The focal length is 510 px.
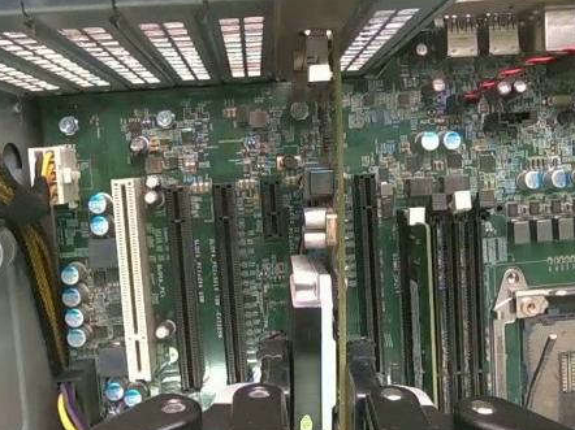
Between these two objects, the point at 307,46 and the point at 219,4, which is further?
the point at 307,46

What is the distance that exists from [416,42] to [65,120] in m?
0.15

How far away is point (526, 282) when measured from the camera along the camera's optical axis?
0.23m

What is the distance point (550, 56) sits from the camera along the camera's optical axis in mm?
187

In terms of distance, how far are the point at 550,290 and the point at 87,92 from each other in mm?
224

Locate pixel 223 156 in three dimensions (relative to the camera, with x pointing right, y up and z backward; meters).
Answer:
(-0.028, 0.026, -0.224)

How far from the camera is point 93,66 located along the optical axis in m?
0.17

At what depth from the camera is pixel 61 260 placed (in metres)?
0.22

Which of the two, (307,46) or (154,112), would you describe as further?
(154,112)

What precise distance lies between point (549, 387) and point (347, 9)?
0.20 m

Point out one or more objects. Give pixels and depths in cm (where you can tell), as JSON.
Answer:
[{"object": "green motherboard", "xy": [234, 143], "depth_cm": 22.3}, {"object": "gpu", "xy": [312, 299]}, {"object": "CPU socket", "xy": [573, 364], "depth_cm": 23.9}]

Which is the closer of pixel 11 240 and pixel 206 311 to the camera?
pixel 11 240

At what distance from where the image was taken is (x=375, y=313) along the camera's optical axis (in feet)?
0.75

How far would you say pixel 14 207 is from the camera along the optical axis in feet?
0.52

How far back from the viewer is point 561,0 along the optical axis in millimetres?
196

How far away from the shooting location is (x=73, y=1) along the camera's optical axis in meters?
0.11

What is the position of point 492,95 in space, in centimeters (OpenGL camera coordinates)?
(8.9, 5.2, -22.2)

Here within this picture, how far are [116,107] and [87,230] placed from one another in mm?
55
